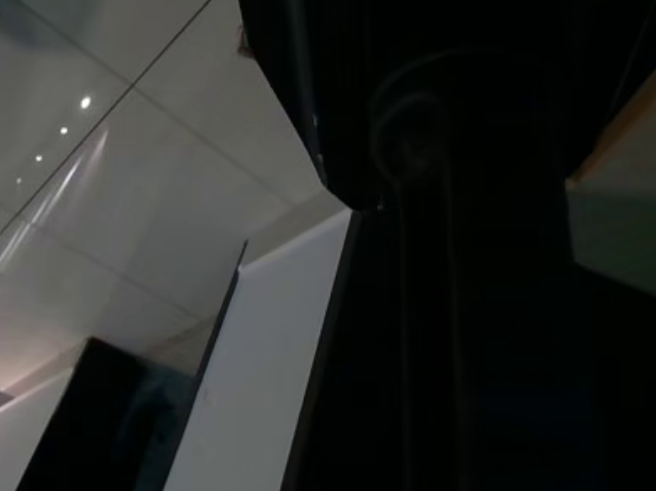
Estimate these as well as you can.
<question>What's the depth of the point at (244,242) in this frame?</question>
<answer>55.3 inches</answer>
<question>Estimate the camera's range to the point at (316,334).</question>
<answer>39.1 inches</answer>
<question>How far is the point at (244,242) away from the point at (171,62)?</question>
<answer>17.2 inches</answer>
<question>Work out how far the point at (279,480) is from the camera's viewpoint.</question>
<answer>34.4 inches</answer>
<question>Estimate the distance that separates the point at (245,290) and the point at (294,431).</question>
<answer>16.4 inches</answer>
